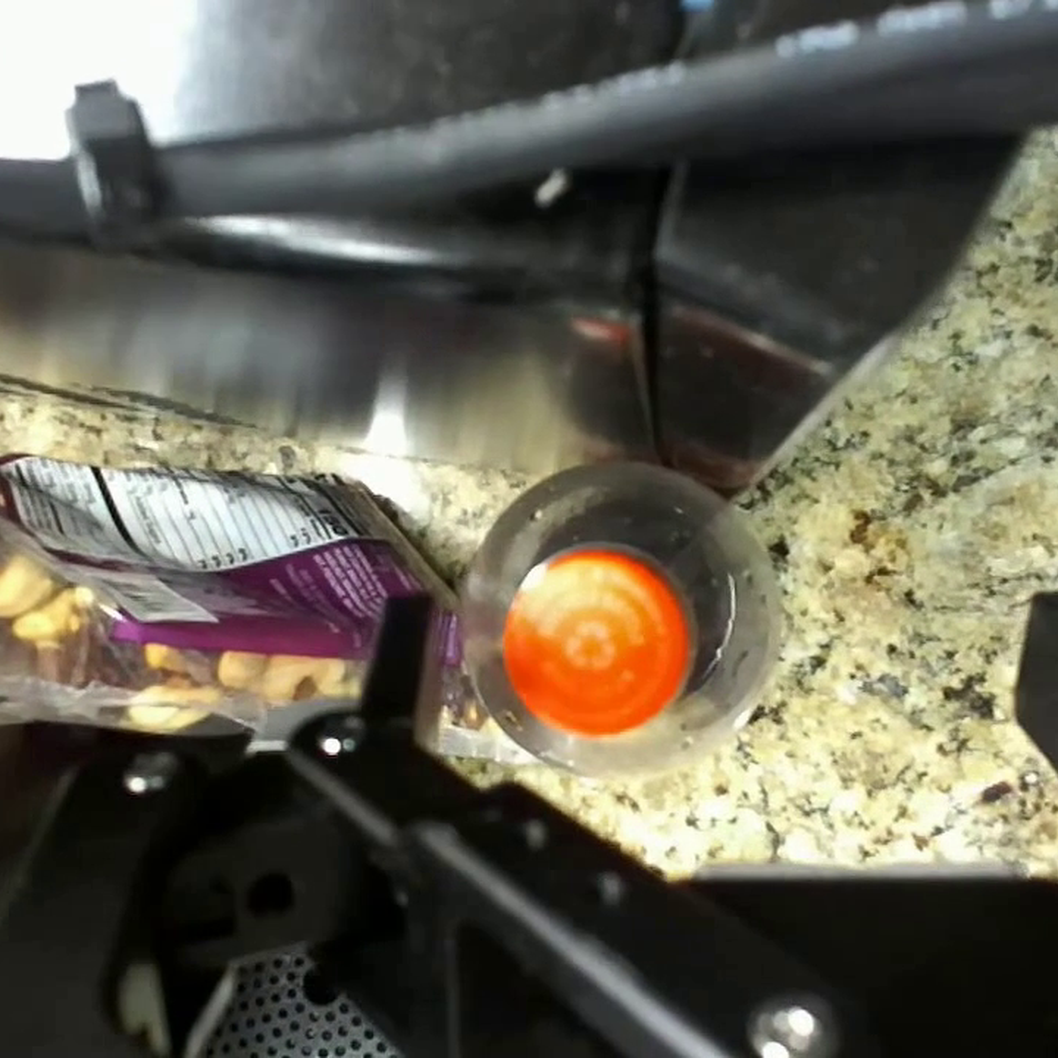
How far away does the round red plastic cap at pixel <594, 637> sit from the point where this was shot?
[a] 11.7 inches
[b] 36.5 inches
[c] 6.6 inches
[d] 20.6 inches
c
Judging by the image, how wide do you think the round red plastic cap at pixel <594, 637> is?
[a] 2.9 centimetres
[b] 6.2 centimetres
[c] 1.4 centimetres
a
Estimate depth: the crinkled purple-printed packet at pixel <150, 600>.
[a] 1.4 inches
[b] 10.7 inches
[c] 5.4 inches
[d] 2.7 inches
b
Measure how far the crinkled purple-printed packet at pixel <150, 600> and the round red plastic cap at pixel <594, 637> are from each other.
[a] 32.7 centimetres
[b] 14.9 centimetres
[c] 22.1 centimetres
b
